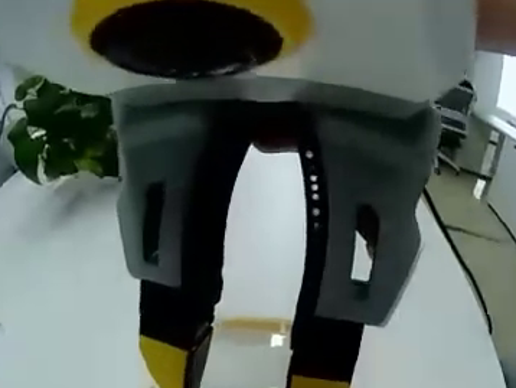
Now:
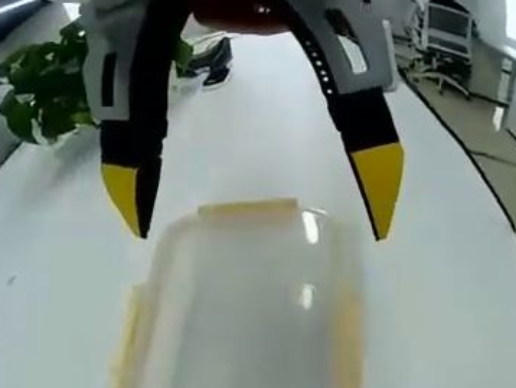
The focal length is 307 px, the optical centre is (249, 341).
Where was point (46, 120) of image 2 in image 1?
[51, 157]
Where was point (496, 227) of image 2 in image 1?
[475, 334]
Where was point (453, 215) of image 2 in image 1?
[436, 323]
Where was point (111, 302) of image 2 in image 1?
[105, 380]
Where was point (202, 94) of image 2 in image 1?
hidden
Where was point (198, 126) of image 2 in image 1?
hidden
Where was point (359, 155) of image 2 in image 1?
moved
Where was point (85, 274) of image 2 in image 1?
[78, 344]
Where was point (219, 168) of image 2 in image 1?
hidden
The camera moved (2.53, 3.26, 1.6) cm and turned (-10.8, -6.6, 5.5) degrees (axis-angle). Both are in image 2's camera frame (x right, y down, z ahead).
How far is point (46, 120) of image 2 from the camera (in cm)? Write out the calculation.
Match in image 1: (51, 157)
Lens distortion: too large to triangulate
Estimated depth ~ 33.9 cm
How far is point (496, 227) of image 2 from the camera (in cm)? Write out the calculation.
Match in image 1: (475, 334)
Lens distortion: too large to triangulate
Estimated depth ~ 21.2 cm
